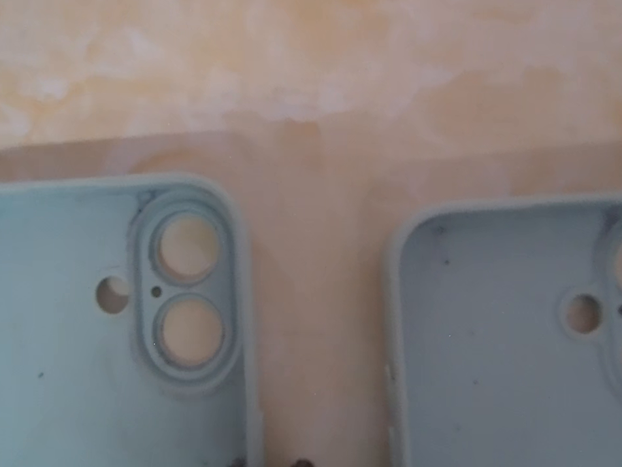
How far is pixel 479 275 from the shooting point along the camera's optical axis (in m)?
0.104

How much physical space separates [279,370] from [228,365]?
0.039ft

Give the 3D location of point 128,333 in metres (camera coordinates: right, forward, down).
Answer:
(-0.042, 0.096, 0.021)

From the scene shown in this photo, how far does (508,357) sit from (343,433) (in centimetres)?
4.0

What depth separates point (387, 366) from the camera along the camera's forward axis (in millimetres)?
102

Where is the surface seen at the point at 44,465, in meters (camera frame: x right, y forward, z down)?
(-0.060, 0.093, 0.049)

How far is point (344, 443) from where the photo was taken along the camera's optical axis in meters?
0.100

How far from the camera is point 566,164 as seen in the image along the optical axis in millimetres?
107

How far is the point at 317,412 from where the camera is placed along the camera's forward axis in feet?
0.328

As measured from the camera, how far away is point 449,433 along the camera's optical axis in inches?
3.99

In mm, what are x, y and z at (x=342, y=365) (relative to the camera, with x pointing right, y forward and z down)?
(6, 101, 28)

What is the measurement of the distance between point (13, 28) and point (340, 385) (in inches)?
4.38

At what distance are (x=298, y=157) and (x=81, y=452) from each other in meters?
0.080

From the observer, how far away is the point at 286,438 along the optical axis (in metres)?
0.099

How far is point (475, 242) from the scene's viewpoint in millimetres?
104

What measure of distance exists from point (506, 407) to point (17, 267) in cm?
11.5

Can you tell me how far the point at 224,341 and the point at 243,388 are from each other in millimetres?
11

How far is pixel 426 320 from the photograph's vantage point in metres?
0.102
